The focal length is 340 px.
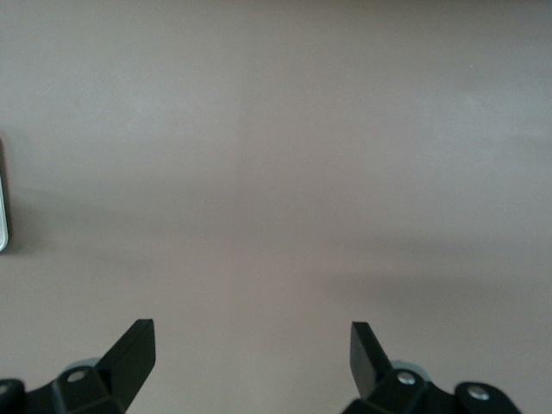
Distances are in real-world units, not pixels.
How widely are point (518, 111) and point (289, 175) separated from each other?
37.9 centimetres

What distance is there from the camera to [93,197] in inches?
22.06

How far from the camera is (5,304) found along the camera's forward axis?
0.59 meters

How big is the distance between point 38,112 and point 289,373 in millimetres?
620

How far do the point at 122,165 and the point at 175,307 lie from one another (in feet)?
0.86

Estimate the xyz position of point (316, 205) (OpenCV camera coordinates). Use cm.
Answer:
(6.3, -0.4, 55.6)

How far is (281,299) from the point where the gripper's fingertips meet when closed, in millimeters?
431

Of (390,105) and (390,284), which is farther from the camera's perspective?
(390,284)

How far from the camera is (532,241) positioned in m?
0.56

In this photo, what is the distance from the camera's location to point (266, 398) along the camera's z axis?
61.4 cm

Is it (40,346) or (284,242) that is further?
(40,346)

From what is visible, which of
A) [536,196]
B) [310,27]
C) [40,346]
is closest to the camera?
[310,27]

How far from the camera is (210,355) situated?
0.60 m

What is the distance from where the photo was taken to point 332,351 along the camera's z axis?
1.956 feet

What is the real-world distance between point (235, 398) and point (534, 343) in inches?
21.51

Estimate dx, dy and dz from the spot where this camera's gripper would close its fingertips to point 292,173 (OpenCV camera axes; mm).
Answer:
(35, -116, 384)

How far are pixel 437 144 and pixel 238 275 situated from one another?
1.296 ft

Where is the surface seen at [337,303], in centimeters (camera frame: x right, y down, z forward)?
(10.4, 16.5, 58.1)

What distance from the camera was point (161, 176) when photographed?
21.77 inches

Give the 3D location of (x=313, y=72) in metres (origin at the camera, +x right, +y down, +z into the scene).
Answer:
(0.055, -0.213, 0.523)

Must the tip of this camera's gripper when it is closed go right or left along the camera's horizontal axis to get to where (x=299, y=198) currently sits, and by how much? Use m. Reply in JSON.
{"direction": "right", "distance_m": 0.046}

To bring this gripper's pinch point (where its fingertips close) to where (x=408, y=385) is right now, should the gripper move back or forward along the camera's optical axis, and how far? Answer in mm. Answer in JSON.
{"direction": "back", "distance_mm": 63}

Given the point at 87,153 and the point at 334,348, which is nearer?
the point at 87,153

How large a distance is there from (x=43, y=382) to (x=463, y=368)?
773 mm

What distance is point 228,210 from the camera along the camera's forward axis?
22.02 inches

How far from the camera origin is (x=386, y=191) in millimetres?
549

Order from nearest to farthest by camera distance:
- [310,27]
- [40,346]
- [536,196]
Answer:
[310,27], [536,196], [40,346]
